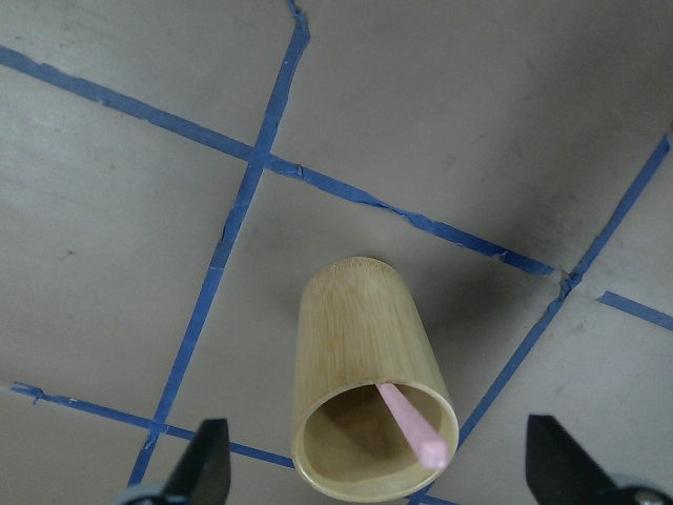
* **lens-to-surface at column 555, row 121 distance:** 299 mm
* **farther of the surface at column 197, row 483 and the surface at column 141, row 18:** the surface at column 141, row 18
* **camera depth of the surface at column 190, row 462:** 118 mm
* **the surface at column 159, row 81 → the surface at column 380, row 449 length:** 246 mm
* **sensor-to-surface at column 159, row 81 distance:** 280 mm
* **the surface at column 380, row 449 z-depth:** 275 mm
* **spatial distance the surface at column 555, row 121 to the surface at column 190, row 462:** 280 mm
* **the surface at column 563, row 81 camera range:** 289 mm
